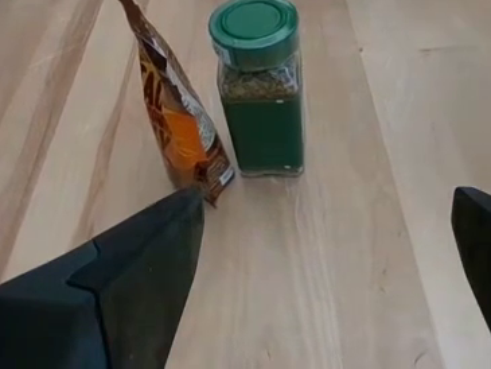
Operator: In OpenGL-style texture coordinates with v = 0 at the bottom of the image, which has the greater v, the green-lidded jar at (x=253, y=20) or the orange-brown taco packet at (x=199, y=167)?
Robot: The green-lidded jar
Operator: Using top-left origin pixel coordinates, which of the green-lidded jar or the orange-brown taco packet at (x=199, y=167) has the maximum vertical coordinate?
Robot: The orange-brown taco packet
